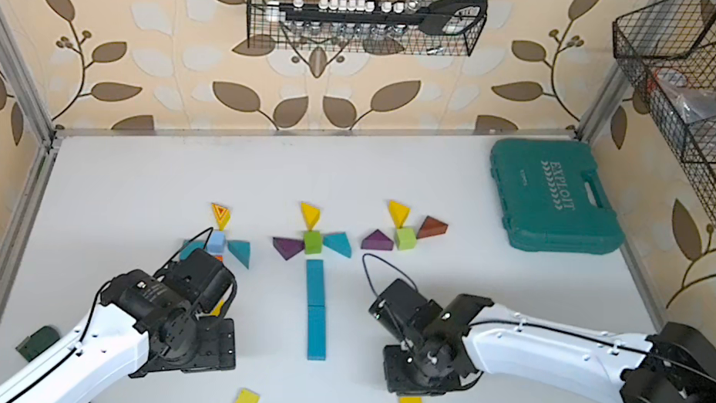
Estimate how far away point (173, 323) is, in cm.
56.2
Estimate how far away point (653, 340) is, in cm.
48.8
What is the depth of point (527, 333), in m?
0.57
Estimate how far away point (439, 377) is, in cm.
73.5
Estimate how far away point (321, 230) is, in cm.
107.2
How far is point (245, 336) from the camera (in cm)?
100.7
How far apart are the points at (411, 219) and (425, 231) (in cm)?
4.1
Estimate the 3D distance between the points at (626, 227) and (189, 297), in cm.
94.6
